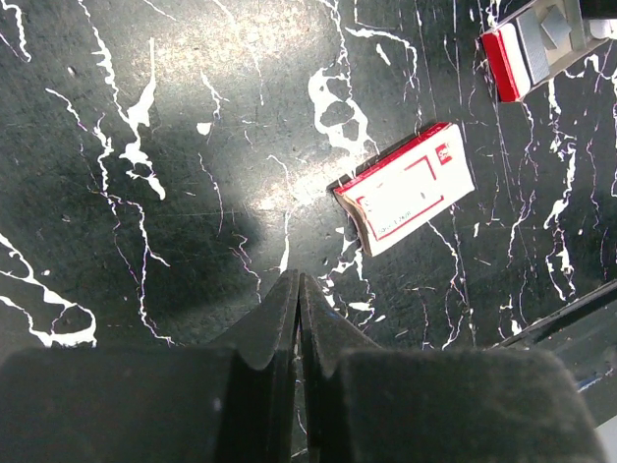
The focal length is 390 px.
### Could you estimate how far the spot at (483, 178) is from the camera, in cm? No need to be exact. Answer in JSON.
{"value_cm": 22}

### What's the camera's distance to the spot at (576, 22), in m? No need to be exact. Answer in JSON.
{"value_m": 0.21}

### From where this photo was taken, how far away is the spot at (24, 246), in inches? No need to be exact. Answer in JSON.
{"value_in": 6}

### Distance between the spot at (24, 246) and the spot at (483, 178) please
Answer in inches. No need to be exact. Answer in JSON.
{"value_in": 9}

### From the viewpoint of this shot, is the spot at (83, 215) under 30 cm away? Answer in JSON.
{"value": true}

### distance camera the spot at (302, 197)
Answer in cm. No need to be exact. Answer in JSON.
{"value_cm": 19}

